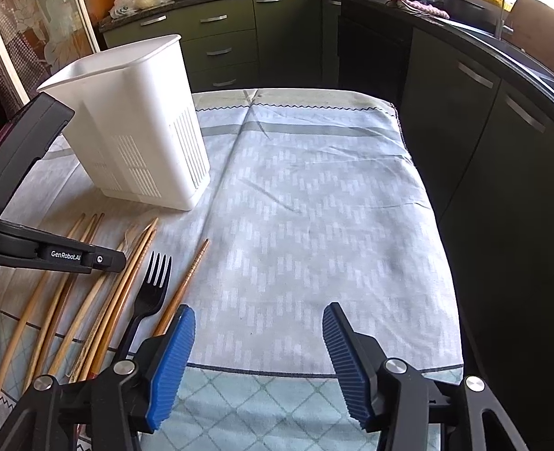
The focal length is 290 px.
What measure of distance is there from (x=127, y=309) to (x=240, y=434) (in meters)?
0.14

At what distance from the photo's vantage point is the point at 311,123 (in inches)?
14.11

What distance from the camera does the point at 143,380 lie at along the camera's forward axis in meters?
0.07

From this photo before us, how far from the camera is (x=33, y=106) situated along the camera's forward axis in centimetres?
10.7

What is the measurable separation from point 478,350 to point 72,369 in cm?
103.2

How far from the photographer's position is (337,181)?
289 millimetres

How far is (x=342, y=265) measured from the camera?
9.06 inches

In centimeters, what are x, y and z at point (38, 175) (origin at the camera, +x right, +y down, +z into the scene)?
(-39.5, -9.2, 35.2)

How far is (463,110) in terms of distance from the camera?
0.64m

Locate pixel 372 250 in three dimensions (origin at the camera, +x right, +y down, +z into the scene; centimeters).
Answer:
(8.2, 2.1, 23.7)

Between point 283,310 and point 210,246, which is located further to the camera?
point 210,246

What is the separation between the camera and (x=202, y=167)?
270 millimetres

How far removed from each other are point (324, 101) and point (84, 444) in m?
0.49

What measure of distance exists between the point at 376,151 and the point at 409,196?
0.08 meters

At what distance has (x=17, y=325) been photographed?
191 mm

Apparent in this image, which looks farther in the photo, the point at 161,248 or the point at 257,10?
the point at 257,10

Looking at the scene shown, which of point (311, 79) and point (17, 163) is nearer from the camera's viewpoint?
point (17, 163)
